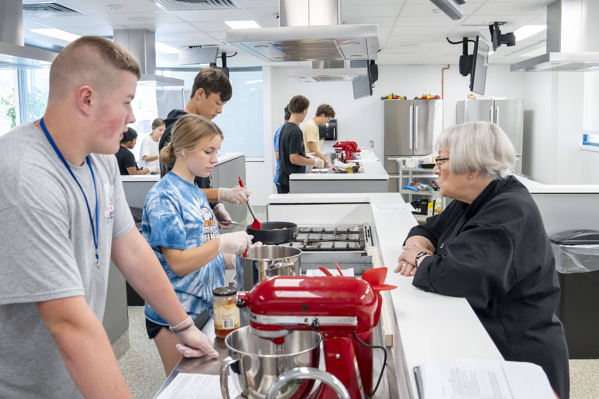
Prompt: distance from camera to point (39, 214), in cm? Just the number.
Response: 148.1

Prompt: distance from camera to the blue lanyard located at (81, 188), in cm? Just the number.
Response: 163.8

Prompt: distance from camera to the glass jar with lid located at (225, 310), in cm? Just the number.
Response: 190.5

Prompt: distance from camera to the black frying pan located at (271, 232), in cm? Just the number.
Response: 242.6

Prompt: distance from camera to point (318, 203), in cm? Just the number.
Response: 359.3

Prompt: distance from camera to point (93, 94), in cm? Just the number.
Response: 156.3

